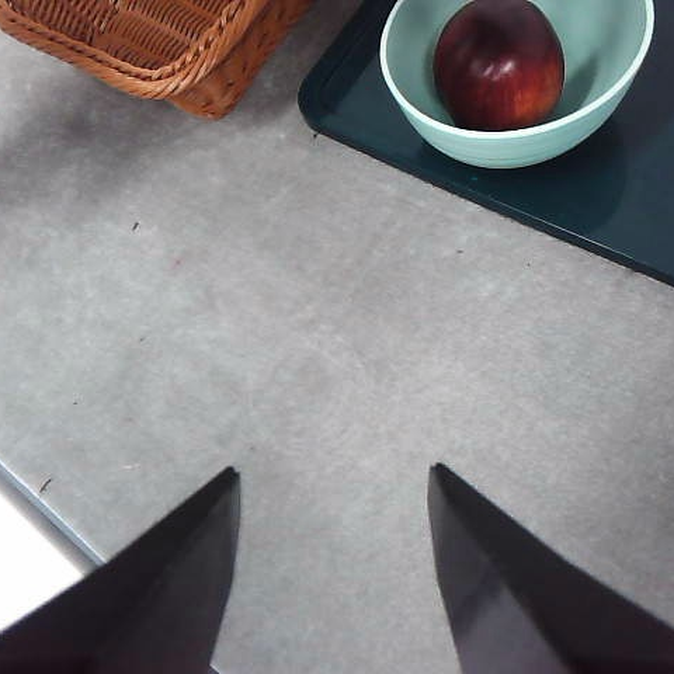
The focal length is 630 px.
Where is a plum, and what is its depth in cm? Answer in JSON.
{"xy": [499, 63], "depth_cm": 28.5}
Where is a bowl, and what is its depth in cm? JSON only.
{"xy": [412, 77], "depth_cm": 32.0}
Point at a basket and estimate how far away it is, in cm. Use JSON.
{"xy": [153, 42], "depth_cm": 43.2}
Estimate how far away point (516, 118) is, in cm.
29.5
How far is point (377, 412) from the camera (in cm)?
30.2
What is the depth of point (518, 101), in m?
0.290
